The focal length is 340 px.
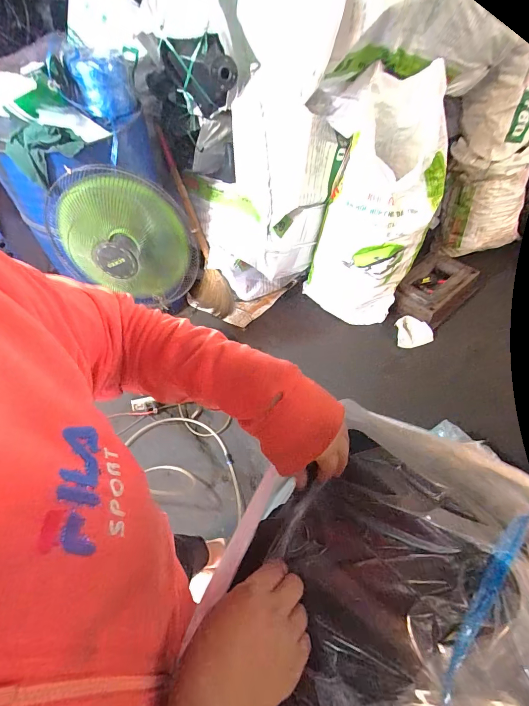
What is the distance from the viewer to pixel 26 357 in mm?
201

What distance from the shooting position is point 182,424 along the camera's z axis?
1.41 meters

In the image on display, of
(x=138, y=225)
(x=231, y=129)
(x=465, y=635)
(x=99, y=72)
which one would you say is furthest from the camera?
(x=231, y=129)

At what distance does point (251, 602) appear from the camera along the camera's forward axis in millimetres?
253

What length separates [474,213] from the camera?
1894mm

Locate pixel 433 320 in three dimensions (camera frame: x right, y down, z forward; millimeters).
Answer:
(814, -159, 1637)

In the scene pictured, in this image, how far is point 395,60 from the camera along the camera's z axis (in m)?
1.19

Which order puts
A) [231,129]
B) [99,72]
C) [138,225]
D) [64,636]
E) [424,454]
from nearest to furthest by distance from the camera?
[64,636] → [424,454] → [138,225] → [99,72] → [231,129]

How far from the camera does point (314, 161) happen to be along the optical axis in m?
1.27

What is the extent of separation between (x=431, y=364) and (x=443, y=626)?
1.47 metres

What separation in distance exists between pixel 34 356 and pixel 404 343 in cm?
163.5

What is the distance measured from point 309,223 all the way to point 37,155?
1.00 meters

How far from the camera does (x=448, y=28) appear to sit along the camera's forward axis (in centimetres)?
113.1

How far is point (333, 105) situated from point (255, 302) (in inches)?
37.10

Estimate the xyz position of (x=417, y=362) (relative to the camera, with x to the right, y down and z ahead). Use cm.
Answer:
(71.7, 4.5, 159.1)

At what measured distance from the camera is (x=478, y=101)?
1709 millimetres

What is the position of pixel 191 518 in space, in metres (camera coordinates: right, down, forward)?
(-0.261, 0.590, 1.212)

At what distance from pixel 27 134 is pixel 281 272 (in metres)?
1.03

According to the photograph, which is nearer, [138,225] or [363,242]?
[138,225]

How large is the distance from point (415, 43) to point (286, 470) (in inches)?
58.90

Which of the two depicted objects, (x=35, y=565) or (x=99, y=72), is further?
(x=99, y=72)

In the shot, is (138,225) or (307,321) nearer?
(138,225)

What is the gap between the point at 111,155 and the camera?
3.869 ft
